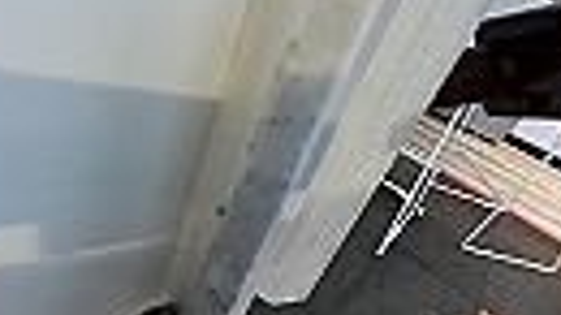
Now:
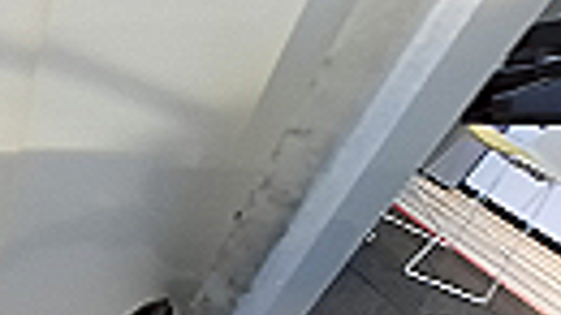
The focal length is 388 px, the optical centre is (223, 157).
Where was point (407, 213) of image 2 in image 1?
[457, 179]
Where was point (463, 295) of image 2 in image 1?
[530, 265]
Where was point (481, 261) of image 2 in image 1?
[544, 223]
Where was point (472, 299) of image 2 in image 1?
[540, 269]
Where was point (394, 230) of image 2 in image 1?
[446, 200]
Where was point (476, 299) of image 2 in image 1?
[545, 269]
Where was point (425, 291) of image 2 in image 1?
[486, 266]
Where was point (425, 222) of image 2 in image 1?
[478, 186]
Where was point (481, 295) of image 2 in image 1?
[551, 264]
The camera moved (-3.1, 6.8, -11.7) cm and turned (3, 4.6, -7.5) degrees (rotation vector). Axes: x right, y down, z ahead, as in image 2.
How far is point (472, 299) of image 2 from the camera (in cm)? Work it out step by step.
Match in image 1: (540, 269)
Lens distortion: small
With the camera's turn undone = (540, 269) rotated by (-3, -4.6, 7.5) degrees = (479, 321)
Parallax in y = 321 - 299 = 22 px
Pixels from centre = 321 - 157 = 164 px
Depth = (focal length * move down - pixels from centre * move ahead) / parallax = (388 * 6.8 - 164 * (-11.7)) / 22 = (2638.4 - (-1918.8)) / 22 = 4557.2 / 22 = 207.1 cm
